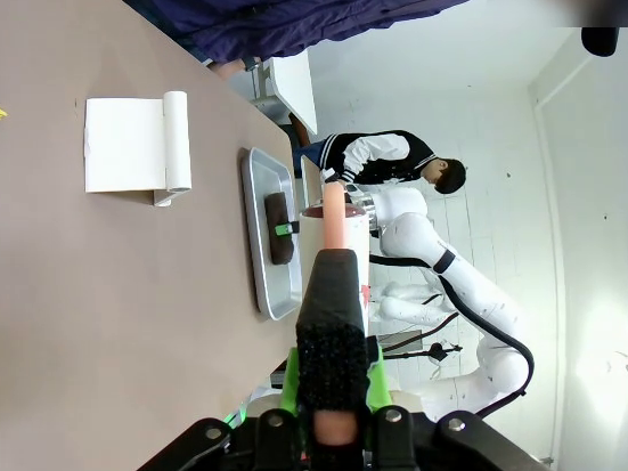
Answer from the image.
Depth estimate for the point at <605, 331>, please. approx. 244.8 centimetres
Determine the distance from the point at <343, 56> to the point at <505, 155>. approx. 174.2 centimetres
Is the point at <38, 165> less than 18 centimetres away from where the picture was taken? no
